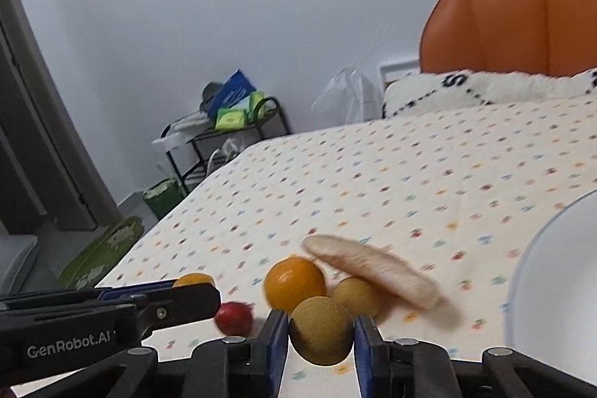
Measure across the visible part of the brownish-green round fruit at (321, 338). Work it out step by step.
Physical size ≈ 2.2 cm
Edges: (321, 296), (321, 365)
Apparent size = 365 − 296 = 69 px
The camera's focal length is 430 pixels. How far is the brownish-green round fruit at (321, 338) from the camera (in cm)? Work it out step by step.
Depth = focal length × physical size ÷ apparent size = 430 × 2.2 ÷ 69 = 13.7 cm
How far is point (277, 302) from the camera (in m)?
0.249
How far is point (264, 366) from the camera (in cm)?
9.7
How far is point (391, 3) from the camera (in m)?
1.532
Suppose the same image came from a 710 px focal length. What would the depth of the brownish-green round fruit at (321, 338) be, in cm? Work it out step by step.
Depth = focal length × physical size ÷ apparent size = 710 × 2.2 ÷ 69 = 22.6 cm
